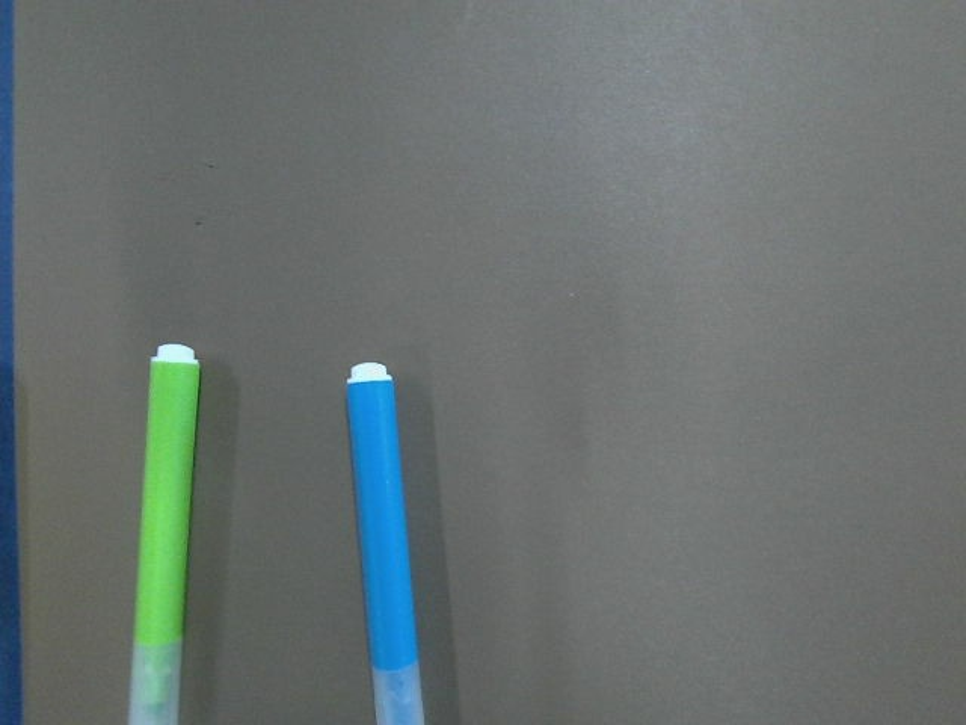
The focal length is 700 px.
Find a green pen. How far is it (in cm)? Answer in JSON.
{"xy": [175, 370], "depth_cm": 22.4}
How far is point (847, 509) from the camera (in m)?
0.224
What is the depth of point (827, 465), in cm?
22.5
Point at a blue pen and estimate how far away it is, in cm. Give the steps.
Pixel: (381, 505)
Edge pixels: (359, 546), (406, 542)
Span in pixels = sqrt((406 - 359)^2 + (546 - 542)^2) = 47 px
Actual span: about 1.5 cm
Distance = focal length * actual span / span in pixels = 700 * 1.5 / 47 = 22.3 cm
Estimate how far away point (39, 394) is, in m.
0.238
